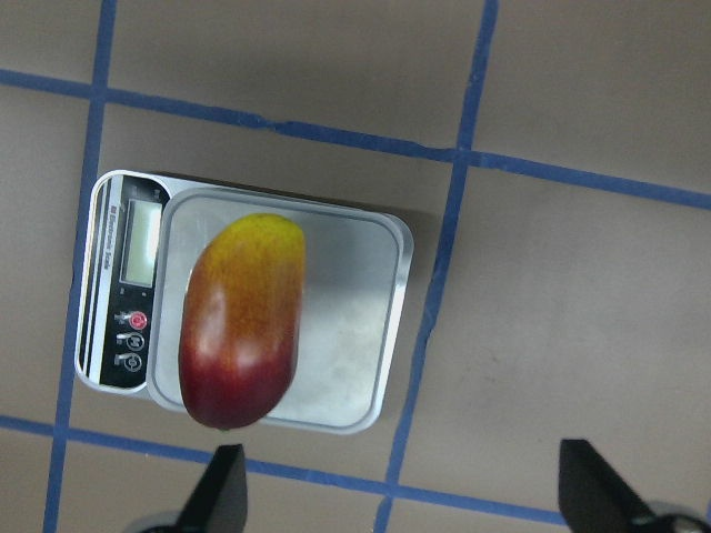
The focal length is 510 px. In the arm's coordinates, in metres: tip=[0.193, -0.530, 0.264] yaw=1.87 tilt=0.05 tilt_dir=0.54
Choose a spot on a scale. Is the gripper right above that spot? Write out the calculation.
Scale: at (353, 334)
Spot straight below the gripper: (373, 310)
Offset right in the image ≈ -0.014 m
Offset up in the image ≈ -0.017 m
Image right, in the arm's axes = (cos(yaw), sin(yaw)) = (cos(1.87), sin(1.87)) = (-0.295, 0.956)
Image up, in the arm's axes = (-sin(yaw), cos(yaw)) = (-0.956, -0.295)
Move = offset right × image right + offset up × image up = -0.014 × (-0.295, 0.956) + (-0.017) × (-0.956, -0.295) = (0.020, -0.008) m
Target = tip + move = (0.193, -0.530) + (0.020, -0.008) = (0.213, -0.538) m
Length of the move = √(0.020² + (-0.008)²) = 0.022 m
Lined up (within 0.02 m)? 0.022 ≥ 0.02, so no
